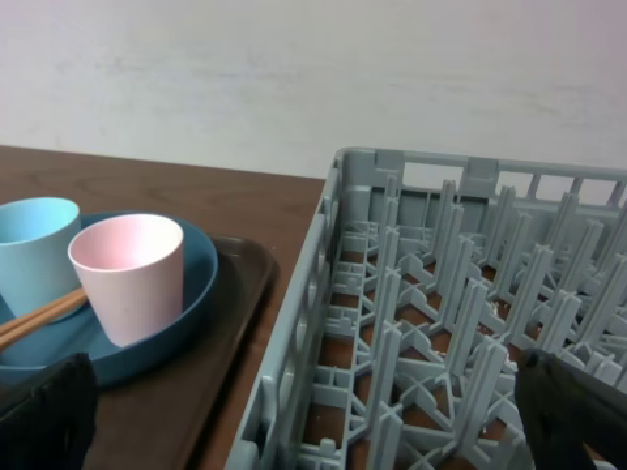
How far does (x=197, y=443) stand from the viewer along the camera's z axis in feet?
0.86

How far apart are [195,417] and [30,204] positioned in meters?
0.22

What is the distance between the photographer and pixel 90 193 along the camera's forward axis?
1.830ft

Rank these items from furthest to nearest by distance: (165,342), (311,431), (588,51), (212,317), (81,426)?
(588,51) > (212,317) > (165,342) > (311,431) > (81,426)

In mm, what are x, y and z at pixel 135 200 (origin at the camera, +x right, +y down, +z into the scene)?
(-233, -45, 544)

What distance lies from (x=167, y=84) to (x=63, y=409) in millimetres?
603

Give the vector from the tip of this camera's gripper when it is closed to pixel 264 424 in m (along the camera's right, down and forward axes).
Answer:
(-0.017, 0.048, 0.089)

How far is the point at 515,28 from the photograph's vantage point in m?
0.50

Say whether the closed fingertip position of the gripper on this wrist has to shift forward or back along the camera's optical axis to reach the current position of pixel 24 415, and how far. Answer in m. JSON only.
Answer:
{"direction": "back", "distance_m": 0.025}

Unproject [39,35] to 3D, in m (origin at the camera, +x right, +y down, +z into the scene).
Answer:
(-0.405, -0.295, 0.603)

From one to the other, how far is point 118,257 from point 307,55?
1.225 ft

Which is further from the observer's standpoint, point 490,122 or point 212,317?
point 490,122

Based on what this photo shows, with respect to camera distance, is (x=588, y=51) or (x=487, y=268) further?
(x=588, y=51)

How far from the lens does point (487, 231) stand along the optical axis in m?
0.47

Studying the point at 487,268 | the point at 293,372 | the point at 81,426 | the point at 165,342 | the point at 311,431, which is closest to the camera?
the point at 81,426

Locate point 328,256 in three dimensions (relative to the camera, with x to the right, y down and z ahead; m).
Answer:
(0.012, 0.018, 0.354)

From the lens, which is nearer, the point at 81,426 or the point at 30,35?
the point at 81,426

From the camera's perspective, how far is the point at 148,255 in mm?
322

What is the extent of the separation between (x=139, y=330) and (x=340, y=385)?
14.7 centimetres

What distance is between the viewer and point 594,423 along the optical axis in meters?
0.07

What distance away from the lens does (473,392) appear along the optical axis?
23.6 cm

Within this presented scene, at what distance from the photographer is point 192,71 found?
58.8cm

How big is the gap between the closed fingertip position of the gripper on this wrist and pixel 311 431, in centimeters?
19.8

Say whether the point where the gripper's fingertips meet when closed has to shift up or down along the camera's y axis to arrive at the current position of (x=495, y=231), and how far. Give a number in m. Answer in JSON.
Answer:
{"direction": "up", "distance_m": 0.038}

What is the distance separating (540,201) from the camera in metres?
0.45

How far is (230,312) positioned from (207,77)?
374mm

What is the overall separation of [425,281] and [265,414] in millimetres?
252
